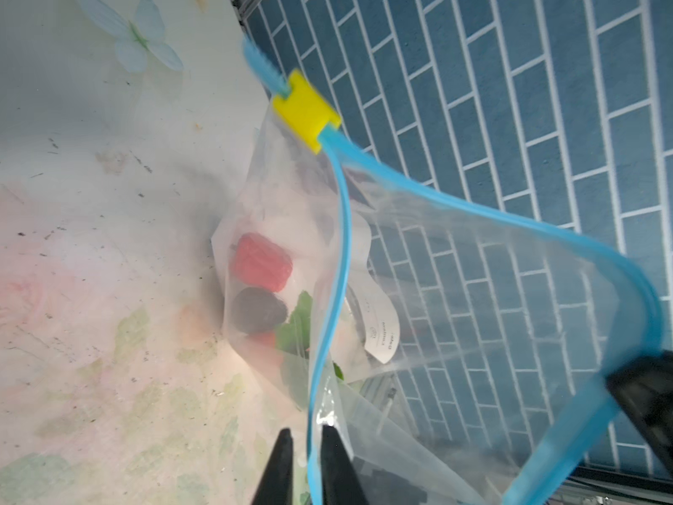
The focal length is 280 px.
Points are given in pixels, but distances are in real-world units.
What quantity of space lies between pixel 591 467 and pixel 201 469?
0.75 meters

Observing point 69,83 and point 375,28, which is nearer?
point 69,83

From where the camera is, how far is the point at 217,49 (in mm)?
444

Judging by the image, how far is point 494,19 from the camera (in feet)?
1.42

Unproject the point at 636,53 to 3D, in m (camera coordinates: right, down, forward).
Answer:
(0.343, -0.214, 0.391)

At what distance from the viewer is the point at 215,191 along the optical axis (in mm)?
383

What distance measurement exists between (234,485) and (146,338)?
199 millimetres

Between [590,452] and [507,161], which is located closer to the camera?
[507,161]

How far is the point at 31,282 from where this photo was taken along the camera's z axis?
0.21 meters

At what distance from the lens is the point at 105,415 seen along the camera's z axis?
8.88 inches

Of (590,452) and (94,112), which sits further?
(590,452)

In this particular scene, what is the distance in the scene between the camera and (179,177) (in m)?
0.34

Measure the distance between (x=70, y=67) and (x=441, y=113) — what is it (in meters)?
0.48

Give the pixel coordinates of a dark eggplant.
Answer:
(258, 310)

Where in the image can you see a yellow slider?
(306, 112)

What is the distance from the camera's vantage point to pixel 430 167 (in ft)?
1.72

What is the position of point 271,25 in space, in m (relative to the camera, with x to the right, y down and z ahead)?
(-0.128, -0.403, 0.565)

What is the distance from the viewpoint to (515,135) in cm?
46.1

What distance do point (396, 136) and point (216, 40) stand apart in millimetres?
326
